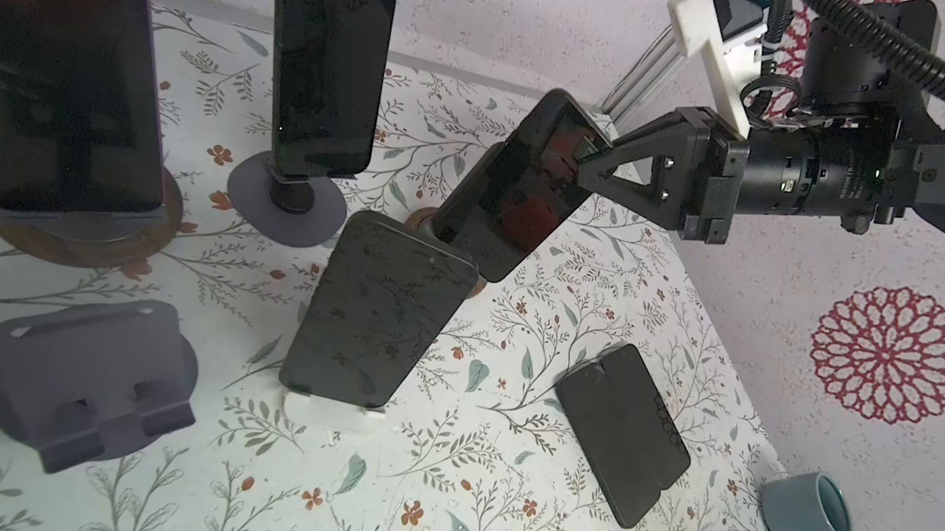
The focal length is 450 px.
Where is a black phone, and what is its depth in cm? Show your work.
Location: (519, 195)
Edge pixels: (489, 152), (560, 223)
Span in pixels = sqrt((560 - 489)^2 + (223 - 152)^2) = 100 px
Actual span: about 7.3 cm
Distance from the camera = focal length * actual span / span in pixels = 450 * 7.3 / 100 = 32.9 cm
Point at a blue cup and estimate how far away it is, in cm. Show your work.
Location: (802, 505)
Edge pixels: (764, 520), (845, 504)
Span in pixels = sqrt((845 - 764)^2 + (520 - 504)^2) = 83 px
Actual span: about 9.8 cm
Distance from the camera = focal length * actual span / span in pixels = 450 * 9.8 / 83 = 53.1 cm
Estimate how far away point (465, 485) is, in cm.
35.5
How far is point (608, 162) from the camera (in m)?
0.315
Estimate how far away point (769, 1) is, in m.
0.257
